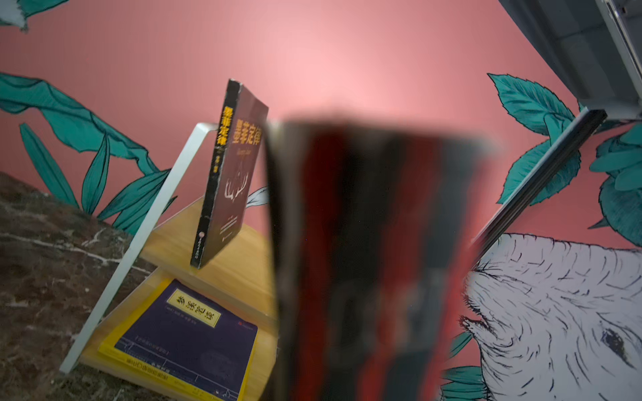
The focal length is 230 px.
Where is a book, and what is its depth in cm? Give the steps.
Position in the image: (244, 114)
Edges: (214, 256), (249, 91)
Size in pixels = √((249 − 214)² + (256 − 91)²) = 169 px
Actual size ≈ 20.9 cm
Distance from the camera = focal length × actual size ÷ size in pixels = 230 × 20.9 ÷ 169 = 28.4 cm
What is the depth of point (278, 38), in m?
0.486
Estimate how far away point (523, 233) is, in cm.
64.2
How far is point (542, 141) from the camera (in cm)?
65.3
